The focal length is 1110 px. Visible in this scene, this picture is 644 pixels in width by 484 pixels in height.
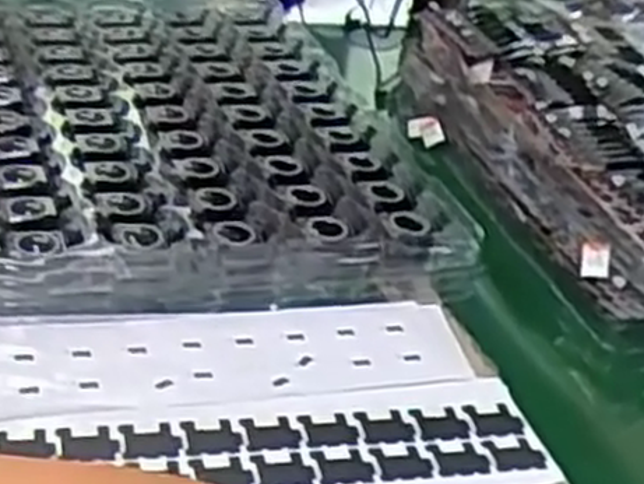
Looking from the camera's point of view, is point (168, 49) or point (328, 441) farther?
point (168, 49)

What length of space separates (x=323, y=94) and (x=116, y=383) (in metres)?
0.39

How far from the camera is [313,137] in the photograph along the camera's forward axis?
2.736ft

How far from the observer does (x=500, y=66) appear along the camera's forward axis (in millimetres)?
954

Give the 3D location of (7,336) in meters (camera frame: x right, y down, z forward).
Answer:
(-0.181, 0.054, 0.628)

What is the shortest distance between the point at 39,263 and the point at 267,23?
1.423ft

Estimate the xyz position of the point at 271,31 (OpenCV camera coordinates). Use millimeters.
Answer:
(-45, -189, 1003)

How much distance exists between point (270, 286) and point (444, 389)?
0.13m

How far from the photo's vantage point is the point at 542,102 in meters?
0.88

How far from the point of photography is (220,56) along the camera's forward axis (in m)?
0.93

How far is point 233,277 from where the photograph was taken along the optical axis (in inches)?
26.92

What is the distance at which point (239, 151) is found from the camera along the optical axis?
0.80 m

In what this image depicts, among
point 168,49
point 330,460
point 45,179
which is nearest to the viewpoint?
point 330,460

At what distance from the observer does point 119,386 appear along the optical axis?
598 mm

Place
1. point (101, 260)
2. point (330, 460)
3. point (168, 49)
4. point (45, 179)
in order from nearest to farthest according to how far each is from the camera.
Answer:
1. point (330, 460)
2. point (101, 260)
3. point (45, 179)
4. point (168, 49)

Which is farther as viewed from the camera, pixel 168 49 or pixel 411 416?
pixel 168 49

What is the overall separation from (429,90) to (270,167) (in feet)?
0.83

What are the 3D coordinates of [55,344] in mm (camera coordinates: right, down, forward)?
(-153, 59, 626)

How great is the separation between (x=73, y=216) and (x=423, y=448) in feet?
0.88

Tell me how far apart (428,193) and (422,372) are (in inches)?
6.86

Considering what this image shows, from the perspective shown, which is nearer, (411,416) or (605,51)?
(411,416)

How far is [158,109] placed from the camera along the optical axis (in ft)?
2.74

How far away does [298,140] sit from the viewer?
825 millimetres
